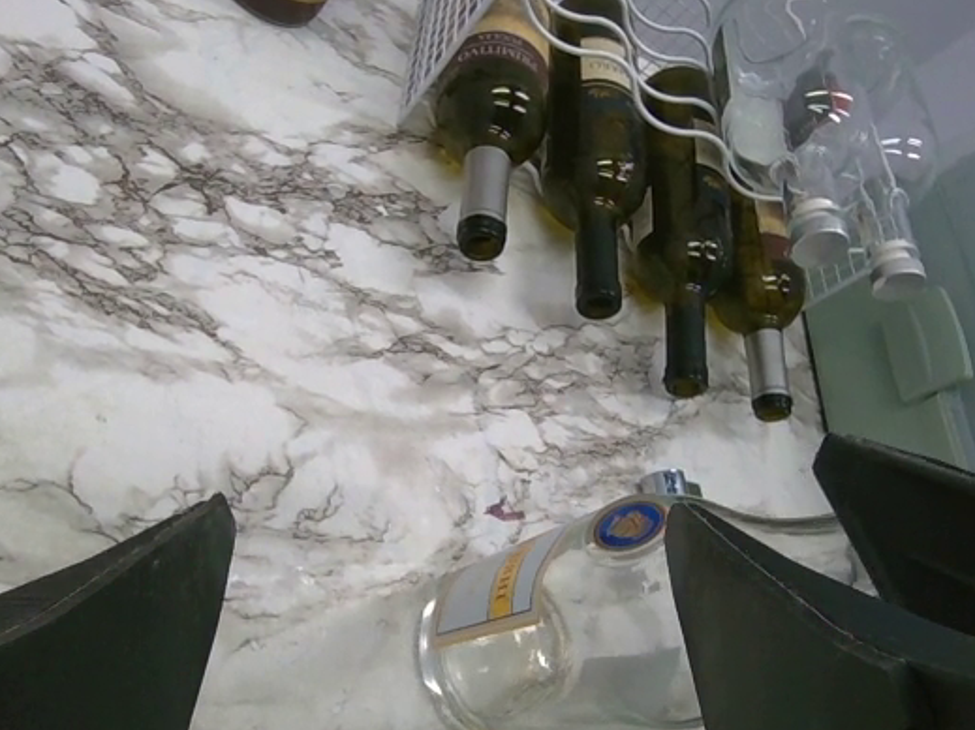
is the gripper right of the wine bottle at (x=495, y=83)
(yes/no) no
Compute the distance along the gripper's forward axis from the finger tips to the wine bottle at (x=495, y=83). 37.2 cm
